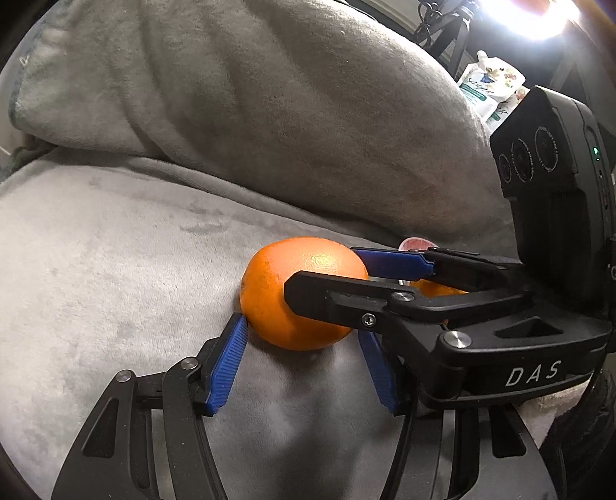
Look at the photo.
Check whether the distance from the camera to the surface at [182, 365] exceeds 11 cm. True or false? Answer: False.
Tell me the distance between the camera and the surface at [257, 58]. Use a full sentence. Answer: The range from the camera to the surface at [257, 58] is 11.3 cm.
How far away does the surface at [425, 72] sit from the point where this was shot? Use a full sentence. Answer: From the viewpoint of this photo, the surface at [425, 72] is 12.4 cm away.
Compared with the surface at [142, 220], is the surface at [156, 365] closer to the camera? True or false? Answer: True.
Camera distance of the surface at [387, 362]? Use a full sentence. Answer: Measured from the camera, the surface at [387, 362] is 7.7 cm away.
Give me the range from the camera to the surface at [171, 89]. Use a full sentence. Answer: The range from the camera to the surface at [171, 89] is 12.3 cm.
